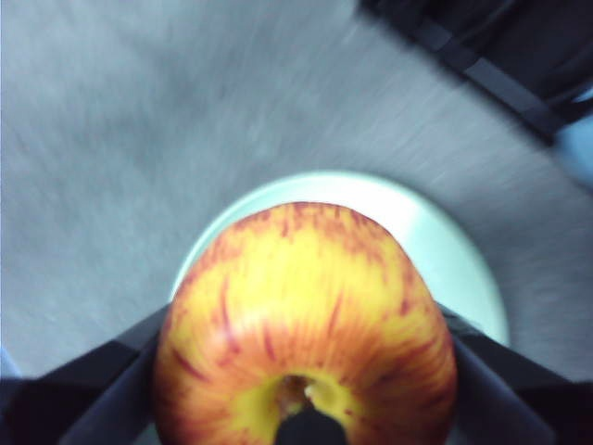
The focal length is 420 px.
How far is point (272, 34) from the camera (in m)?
0.316
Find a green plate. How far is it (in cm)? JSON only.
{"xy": [447, 260], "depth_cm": 25.0}
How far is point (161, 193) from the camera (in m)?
0.302
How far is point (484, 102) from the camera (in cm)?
28.6
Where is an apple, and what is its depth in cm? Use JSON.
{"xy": [306, 306], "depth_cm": 8.3}
